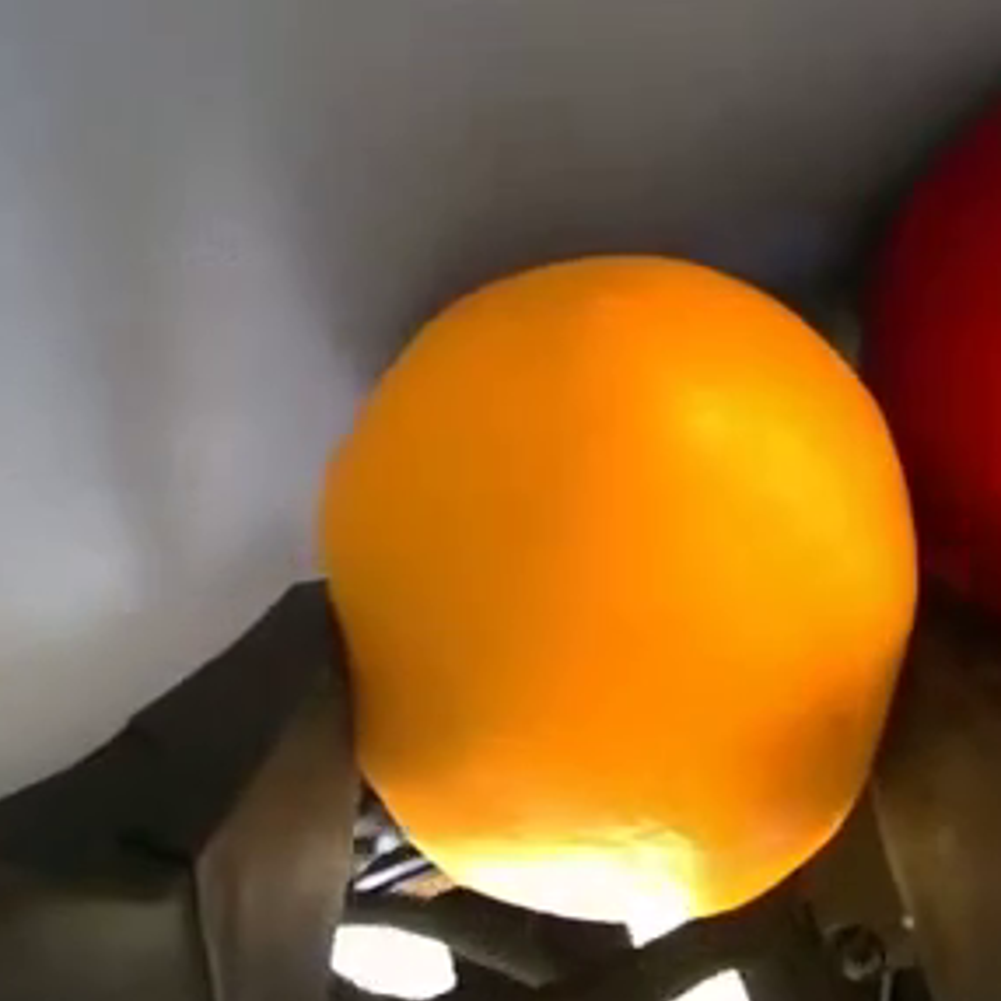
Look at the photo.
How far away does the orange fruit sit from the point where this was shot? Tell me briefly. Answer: 0.082 m.
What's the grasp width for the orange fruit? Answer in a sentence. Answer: I'd put it at 0.046 m.
